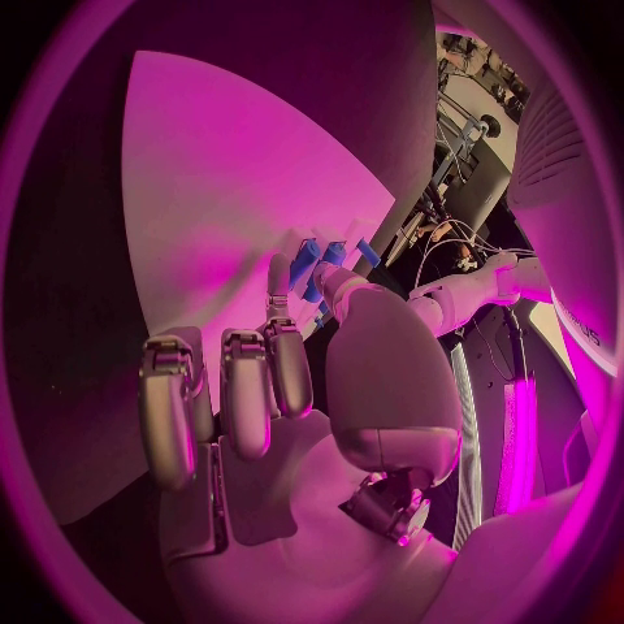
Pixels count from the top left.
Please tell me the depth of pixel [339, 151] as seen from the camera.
Estimated at 11.0 centimetres.
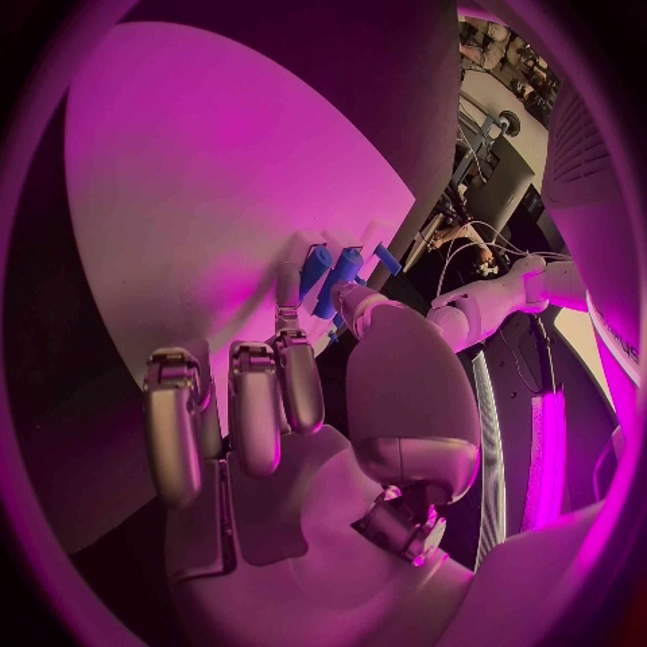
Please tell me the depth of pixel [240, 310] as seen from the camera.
Estimated at 11.5 centimetres.
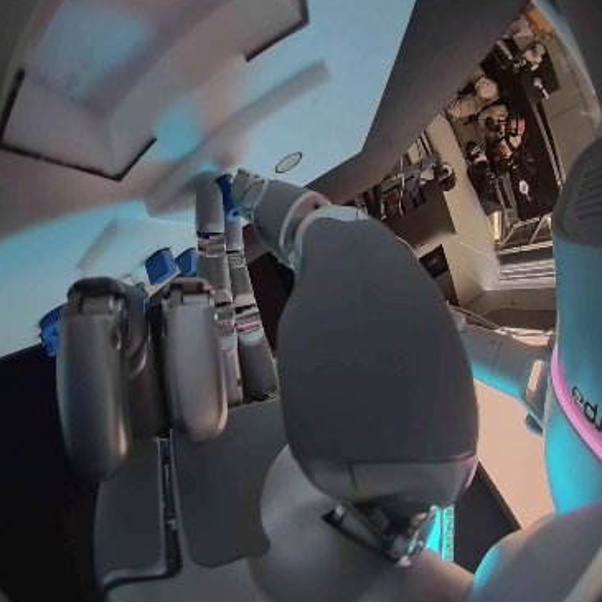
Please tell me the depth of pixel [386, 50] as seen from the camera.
Estimated at 8.2 centimetres.
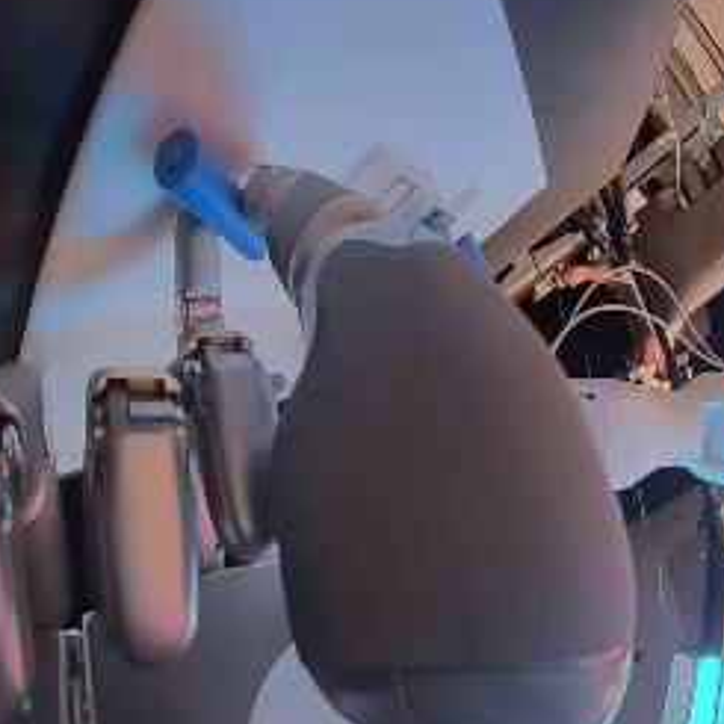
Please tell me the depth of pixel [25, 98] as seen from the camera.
Estimated at 5.6 centimetres.
